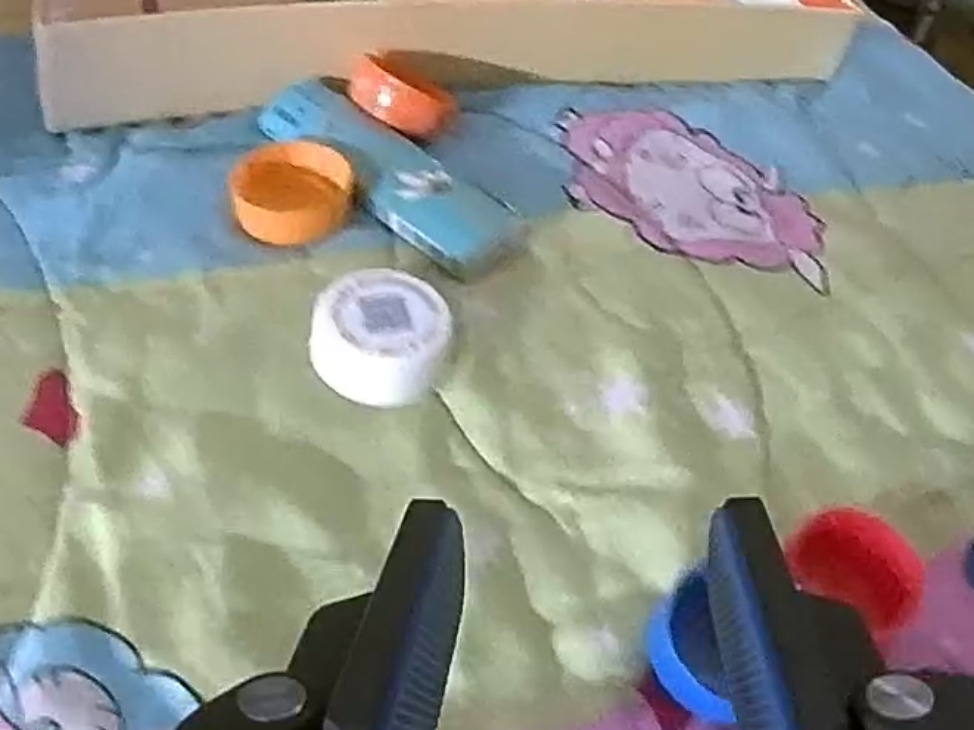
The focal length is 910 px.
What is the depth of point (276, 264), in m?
0.21
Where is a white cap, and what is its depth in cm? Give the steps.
Pixel: (383, 338)
Edges: (309, 326), (449, 350)
Span in pixels = √((449 - 309)² + (350 - 326)²) = 142 px
Physical span ≈ 3.0 cm
Depth = focal length × physical span / span in pixels = 910 × 3.0 / 142 = 19.2 cm
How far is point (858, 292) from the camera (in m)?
0.26
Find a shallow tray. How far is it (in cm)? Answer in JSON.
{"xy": [442, 43], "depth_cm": 26.6}
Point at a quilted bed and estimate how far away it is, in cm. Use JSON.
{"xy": [545, 426], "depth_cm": 19.3}
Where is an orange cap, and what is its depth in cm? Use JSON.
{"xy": [295, 193], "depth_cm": 21.5}
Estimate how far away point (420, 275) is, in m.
0.22
